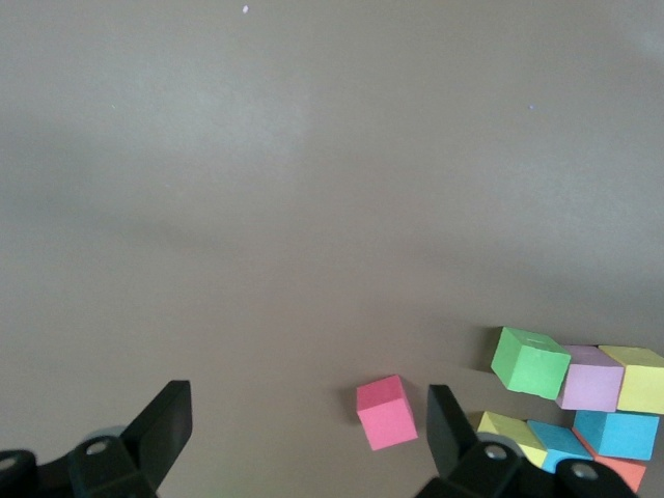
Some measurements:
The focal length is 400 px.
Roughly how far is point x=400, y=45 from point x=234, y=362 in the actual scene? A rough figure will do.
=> Approx. 18 inches.
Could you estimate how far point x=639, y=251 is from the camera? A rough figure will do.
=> Approx. 20 inches.
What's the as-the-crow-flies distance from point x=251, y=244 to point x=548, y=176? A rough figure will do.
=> Approx. 15 inches.
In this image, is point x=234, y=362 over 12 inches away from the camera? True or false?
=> True.
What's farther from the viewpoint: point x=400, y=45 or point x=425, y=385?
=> Point x=425, y=385.
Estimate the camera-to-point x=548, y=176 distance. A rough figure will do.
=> Approx. 19 inches.
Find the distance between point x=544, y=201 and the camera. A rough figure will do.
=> Approx. 20 inches.
